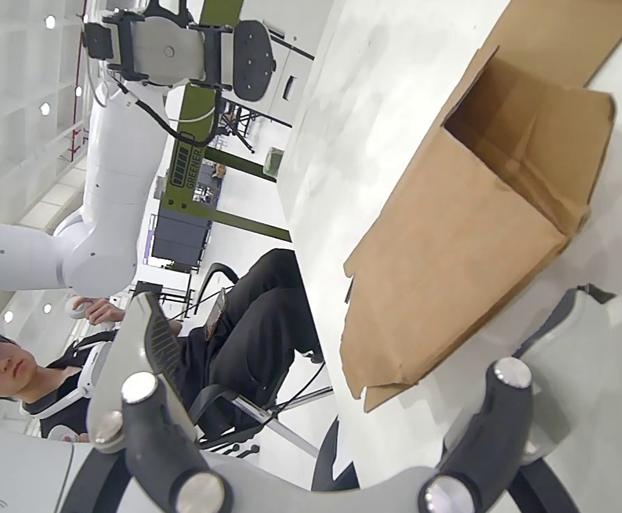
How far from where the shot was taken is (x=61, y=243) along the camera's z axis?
487mm

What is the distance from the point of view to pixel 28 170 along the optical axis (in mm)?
5495

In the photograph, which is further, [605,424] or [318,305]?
[318,305]

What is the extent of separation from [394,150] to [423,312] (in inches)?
6.90

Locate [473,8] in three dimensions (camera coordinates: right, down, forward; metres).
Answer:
(0.102, -0.159, 0.206)

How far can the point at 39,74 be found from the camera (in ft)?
17.39

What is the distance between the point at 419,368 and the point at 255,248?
3.28 meters

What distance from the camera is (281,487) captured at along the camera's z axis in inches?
2.32

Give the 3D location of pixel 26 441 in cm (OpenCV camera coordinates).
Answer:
(-26.3, 17.0, 29.6)

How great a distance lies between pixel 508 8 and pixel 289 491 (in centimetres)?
24.2

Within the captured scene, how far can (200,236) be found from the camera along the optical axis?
5.11 m

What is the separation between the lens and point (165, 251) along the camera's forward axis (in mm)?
5139

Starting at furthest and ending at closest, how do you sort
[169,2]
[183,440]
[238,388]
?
[238,388] > [169,2] > [183,440]

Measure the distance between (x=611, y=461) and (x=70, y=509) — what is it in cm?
15.4

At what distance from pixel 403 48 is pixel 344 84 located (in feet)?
0.44

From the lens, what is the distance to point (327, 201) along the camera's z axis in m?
0.39

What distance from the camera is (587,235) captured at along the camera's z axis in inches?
4.65

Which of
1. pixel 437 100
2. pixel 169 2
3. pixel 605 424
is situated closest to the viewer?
pixel 605 424

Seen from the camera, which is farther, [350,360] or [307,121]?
[307,121]

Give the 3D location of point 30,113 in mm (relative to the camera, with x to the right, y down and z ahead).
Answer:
(-4434, -2246, 5384)

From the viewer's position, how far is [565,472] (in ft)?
0.35

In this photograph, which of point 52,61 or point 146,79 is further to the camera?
point 52,61

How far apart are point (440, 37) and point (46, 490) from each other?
18.13 inches
